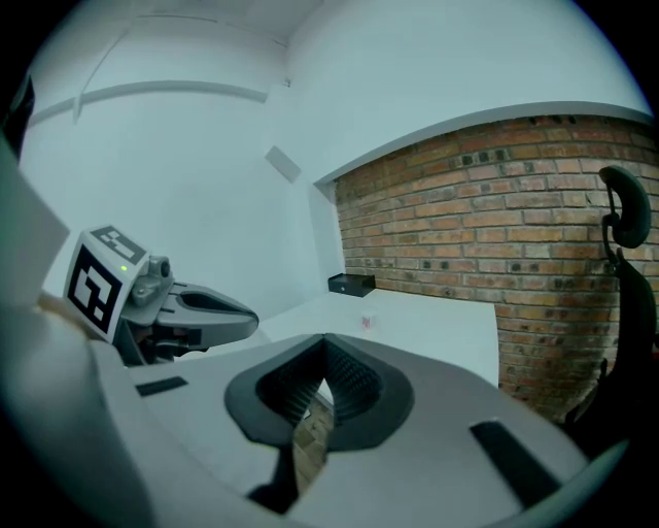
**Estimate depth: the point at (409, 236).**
approx. 26.1 in

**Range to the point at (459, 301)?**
approx. 20.5 in

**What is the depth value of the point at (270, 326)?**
approx. 23.8 in

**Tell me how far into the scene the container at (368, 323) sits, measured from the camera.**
approx. 19.2 in

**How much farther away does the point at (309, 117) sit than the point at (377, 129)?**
approx. 9.0 in

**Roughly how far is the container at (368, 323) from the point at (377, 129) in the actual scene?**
approx. 29.1 in

